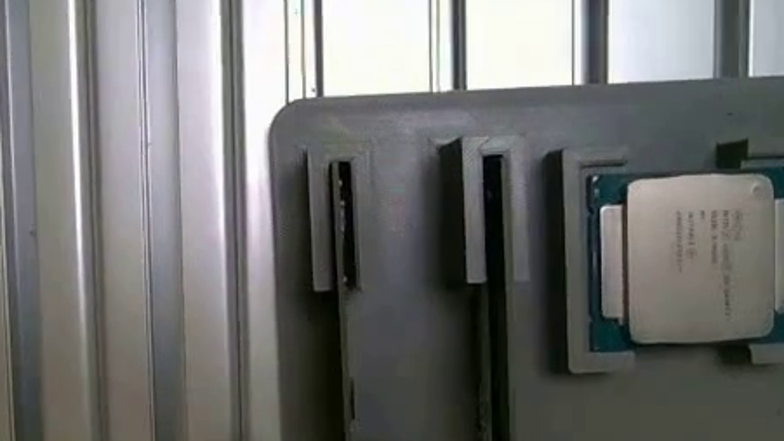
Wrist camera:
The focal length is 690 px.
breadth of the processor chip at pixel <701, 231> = 3.8cm
